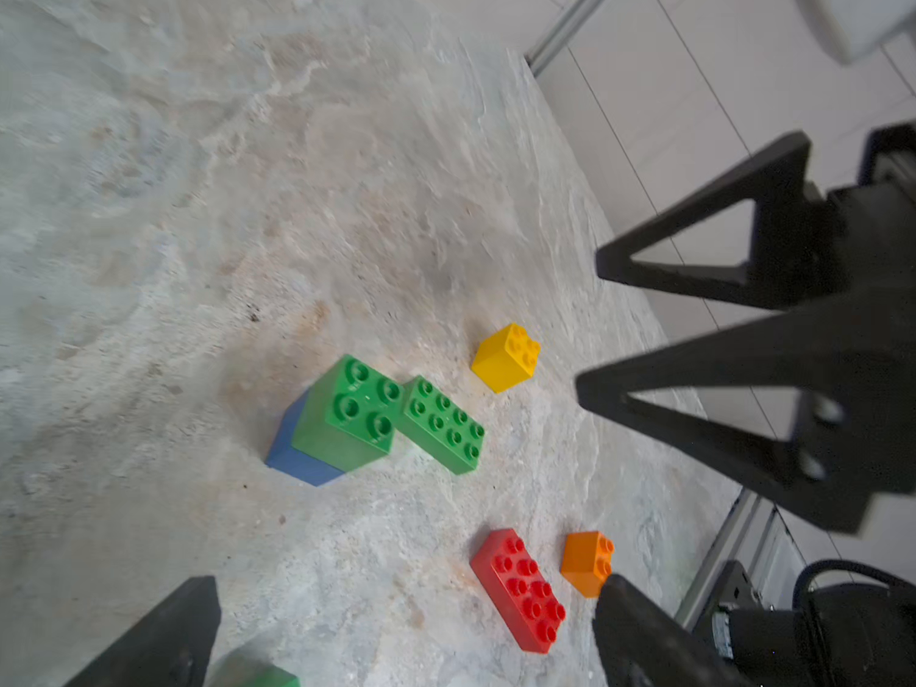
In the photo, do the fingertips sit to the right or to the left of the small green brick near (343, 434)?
right
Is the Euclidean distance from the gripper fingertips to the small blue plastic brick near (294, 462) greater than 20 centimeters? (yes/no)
No
